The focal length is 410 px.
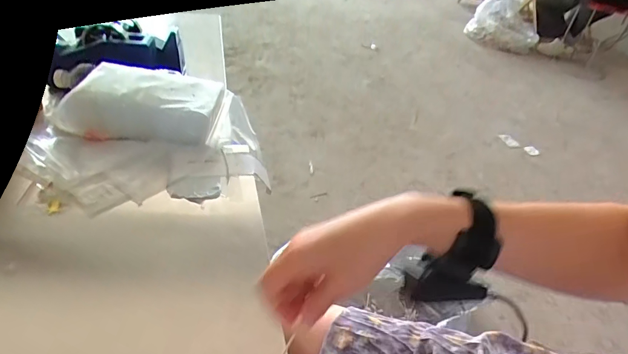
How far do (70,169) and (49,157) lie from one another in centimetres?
3.8

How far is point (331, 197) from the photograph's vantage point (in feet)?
4.818

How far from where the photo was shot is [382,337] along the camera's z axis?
0.415 metres

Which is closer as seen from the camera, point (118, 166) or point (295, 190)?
point (118, 166)

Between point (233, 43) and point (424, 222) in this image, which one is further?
point (233, 43)

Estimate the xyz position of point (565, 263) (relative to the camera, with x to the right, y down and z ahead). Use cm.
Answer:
(19.4, 6.7, 31.7)

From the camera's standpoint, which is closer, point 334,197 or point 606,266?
point 606,266

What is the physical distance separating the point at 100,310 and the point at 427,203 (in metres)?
0.657

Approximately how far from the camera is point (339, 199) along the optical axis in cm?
149.0

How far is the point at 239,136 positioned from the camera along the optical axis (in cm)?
73.9

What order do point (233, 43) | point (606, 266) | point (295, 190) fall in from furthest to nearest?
point (233, 43)
point (295, 190)
point (606, 266)

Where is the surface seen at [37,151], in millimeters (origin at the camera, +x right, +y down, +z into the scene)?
(-390, -36, 580)

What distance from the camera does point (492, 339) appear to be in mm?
413

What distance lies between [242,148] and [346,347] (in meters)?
0.382

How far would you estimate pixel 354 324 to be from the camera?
43.3cm

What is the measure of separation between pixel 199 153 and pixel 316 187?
82.5 cm

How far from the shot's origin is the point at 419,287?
0.349m

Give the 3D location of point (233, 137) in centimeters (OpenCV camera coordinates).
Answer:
(-14.5, -7.1, 73.7)

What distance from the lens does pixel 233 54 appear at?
2.105 metres

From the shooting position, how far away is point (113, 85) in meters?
0.653

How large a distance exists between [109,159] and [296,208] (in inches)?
31.62

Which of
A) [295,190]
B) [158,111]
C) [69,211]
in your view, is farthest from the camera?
[295,190]

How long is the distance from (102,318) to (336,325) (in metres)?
0.519
